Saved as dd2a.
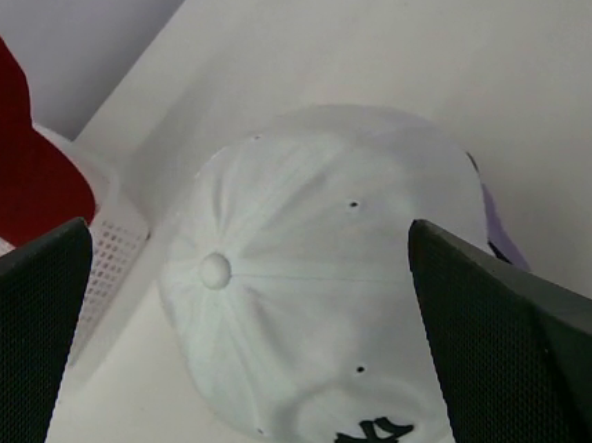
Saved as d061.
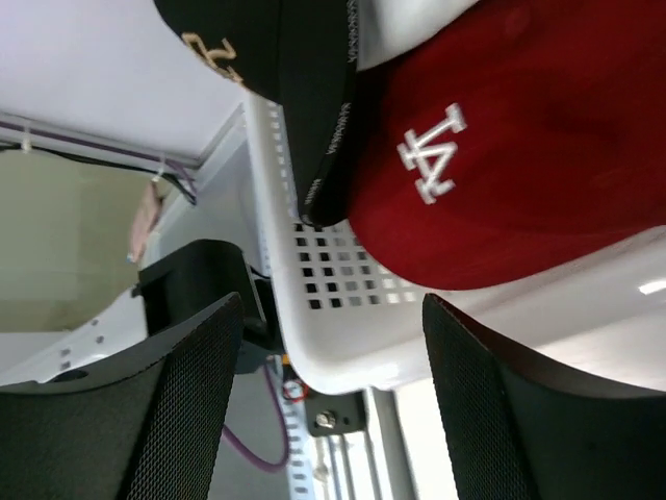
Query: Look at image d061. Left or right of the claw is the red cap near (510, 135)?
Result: right
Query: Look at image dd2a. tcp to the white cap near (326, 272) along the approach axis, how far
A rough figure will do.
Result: 31mm
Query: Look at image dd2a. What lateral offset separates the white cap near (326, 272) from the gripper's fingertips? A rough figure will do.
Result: 32mm right
